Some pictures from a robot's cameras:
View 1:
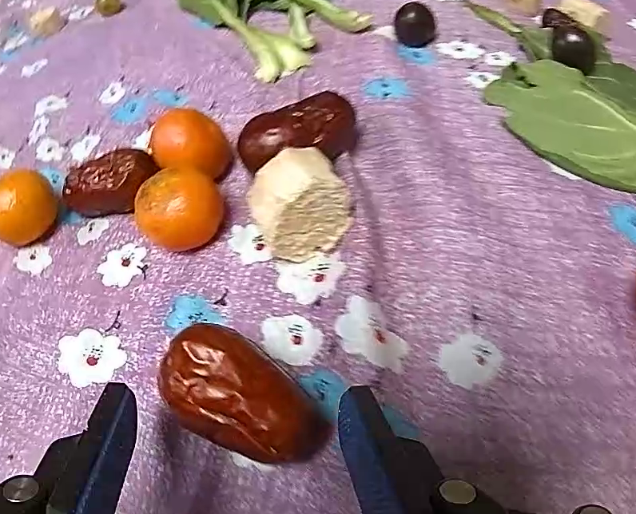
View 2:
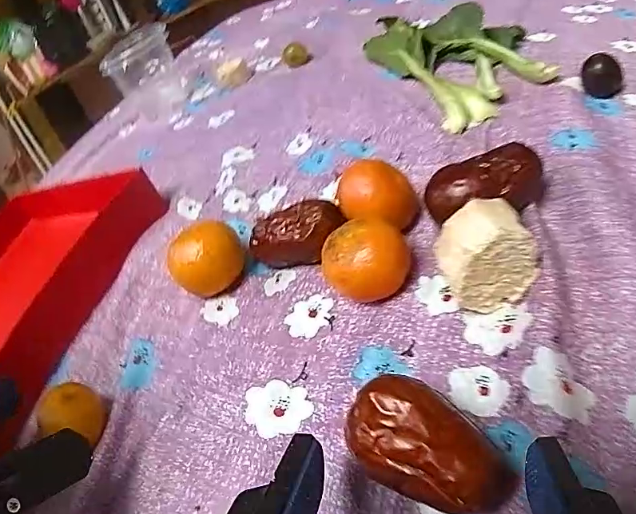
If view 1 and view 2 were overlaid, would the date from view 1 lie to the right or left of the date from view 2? Left
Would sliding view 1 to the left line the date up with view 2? No
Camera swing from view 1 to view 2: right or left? Left
